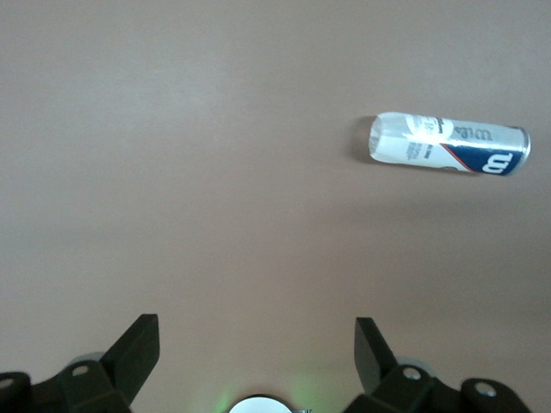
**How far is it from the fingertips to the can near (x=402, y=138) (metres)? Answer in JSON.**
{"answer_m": 0.397}

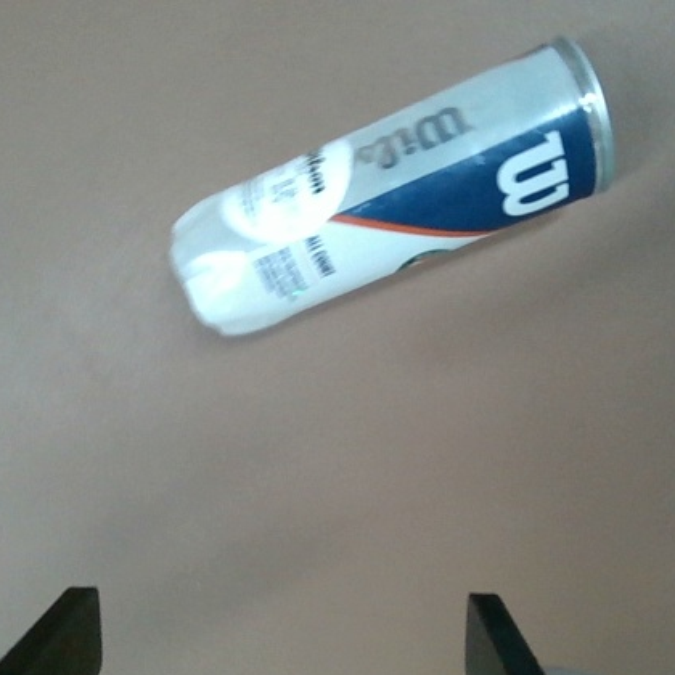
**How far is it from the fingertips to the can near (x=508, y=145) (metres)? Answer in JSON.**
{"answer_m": 0.225}

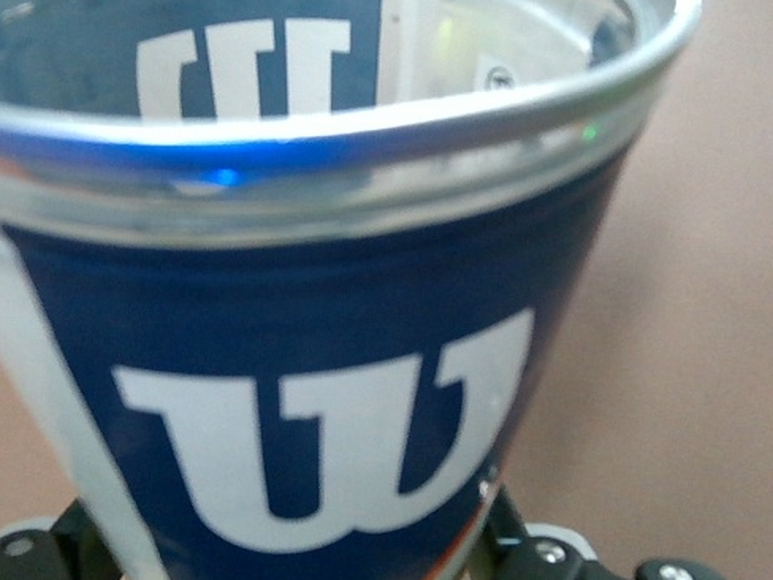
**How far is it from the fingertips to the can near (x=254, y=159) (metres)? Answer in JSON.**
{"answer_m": 0.124}

